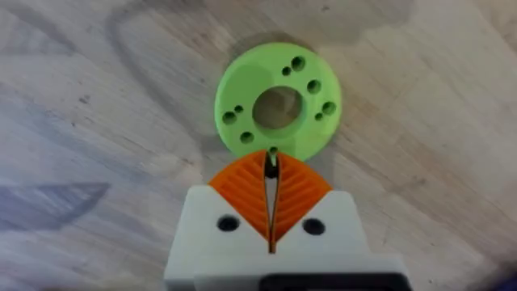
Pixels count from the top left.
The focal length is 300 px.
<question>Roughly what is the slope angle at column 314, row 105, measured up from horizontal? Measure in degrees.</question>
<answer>4</answer>
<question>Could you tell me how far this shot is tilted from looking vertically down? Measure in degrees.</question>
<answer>27</answer>
